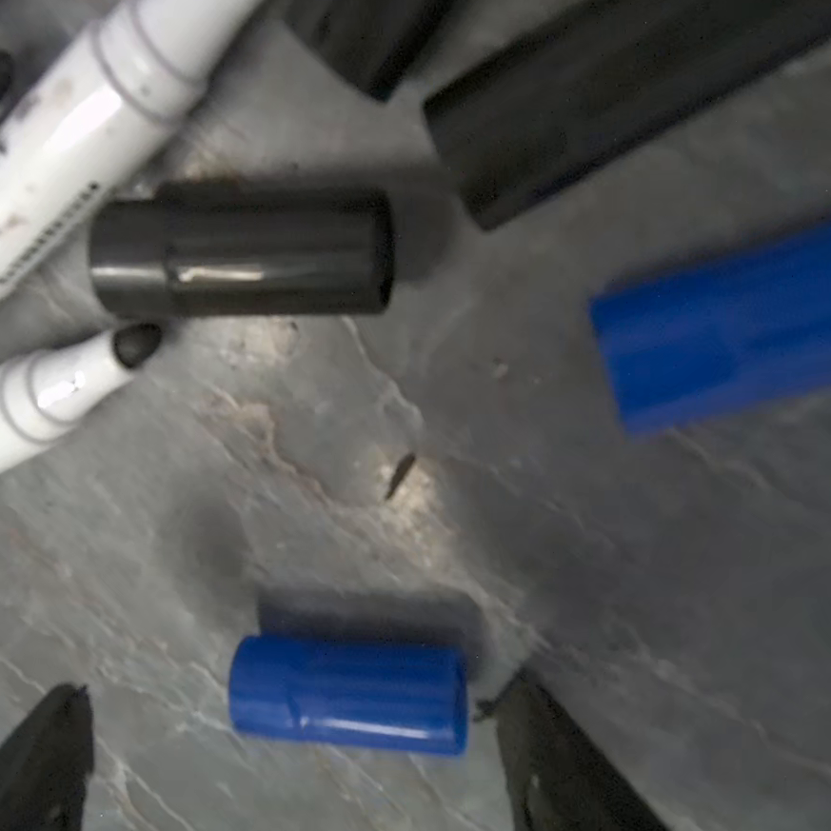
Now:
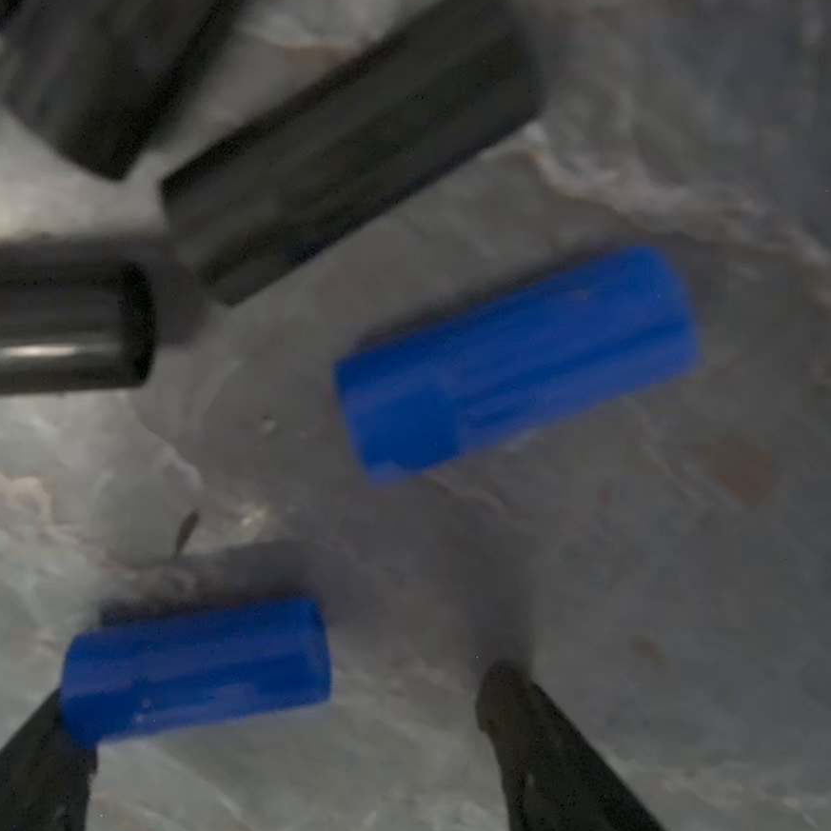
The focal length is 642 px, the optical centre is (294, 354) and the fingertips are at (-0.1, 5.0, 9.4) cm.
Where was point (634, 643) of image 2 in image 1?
out of view
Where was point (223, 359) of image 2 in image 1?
[459, 296]
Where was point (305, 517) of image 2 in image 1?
[529, 471]
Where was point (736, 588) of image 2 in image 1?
out of view
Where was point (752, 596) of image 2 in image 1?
out of view
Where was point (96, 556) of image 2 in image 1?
[311, 488]
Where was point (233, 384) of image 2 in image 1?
[466, 323]
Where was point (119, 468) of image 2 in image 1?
[342, 403]
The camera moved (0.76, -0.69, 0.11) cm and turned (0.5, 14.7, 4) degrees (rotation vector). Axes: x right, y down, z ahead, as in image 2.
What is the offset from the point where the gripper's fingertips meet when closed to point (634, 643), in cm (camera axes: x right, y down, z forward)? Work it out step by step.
Match in image 1: out of view, so can't triangulate
Depth ≈ 9.0 cm
Right of the camera ≈ 4.7 cm
Down from the camera ≈ 3.8 cm
From the fingertips = (right, down, depth) − fingertips = (4.7, 3.8, 9.0) − (-0.1, 5.0, 9.4) = (4.8, -1.2, -0.4) cm
Between the fingers? maybe
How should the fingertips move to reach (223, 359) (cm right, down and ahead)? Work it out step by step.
Match in image 1: (459, 296)
Lens distortion: small
With the camera's turn undone = (459, 296) rotated by (-0.5, -14.7, -4) degrees = (287, 298)
Shift in x = 287 − 223 = 64 px
Pixels from centre = 287 − 294 = -7 px
Depth = (focal length × move right − pixels from centre × move ahead) / shift = (642 × 0.76 − (-7) × 0.11) / 64 = (487.92 − (-0.77)) / 64 = 488.69 / 64 = 7.6 cm
Right of the camera = (x − centre x) × depth / focal length = (223 − 294) × 7.6 / 642 = -0.8 cm
Down from the camera = (y − centre y) × depth / focal length = (359 − 354) × 7.6 / 642 = 0.1 cm
From the fingertips = (right, down, depth) − fingertips = (-0.8, 0.1, 7.6) − (-0.1, 5.0, 9.4) = (-0.7, -4.9, -1.8) cm
Between the fingers? no
